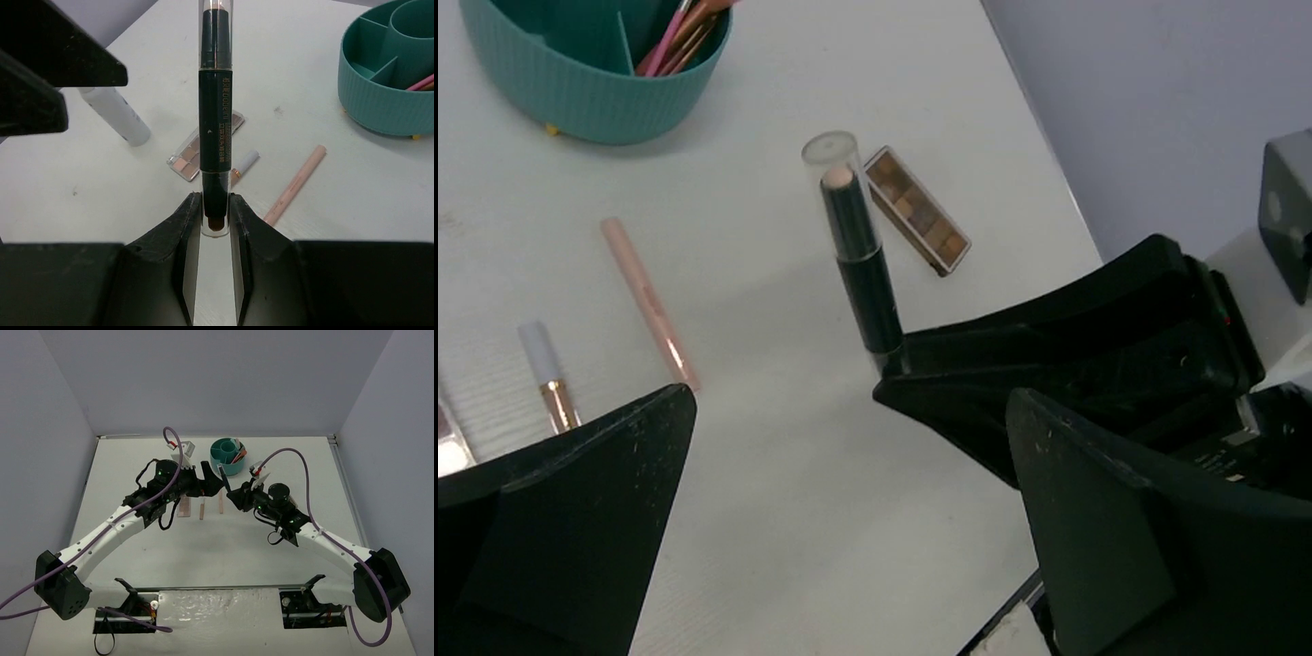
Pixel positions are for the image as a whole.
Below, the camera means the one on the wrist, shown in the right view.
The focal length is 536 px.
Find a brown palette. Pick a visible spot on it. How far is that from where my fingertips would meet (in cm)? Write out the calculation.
Where the fingertips would meet: pixel (849, 397), depth ≈ 14.9 cm
Brown palette: pixel (916, 209), depth ≈ 51.2 cm
Ahead = object depth - fingertip depth = 51.2 - 14.9 = 36.3 cm
Right of the fingertips ≈ 5.0 cm
Down from the fingertips ≈ -13.8 cm
Total distance = √(ahead² + right² + down²) = √(36.3² + 5.0² + (-13.8)²) = 39.2 cm
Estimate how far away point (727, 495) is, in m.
0.365
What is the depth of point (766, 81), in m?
0.462
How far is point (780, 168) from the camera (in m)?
0.449
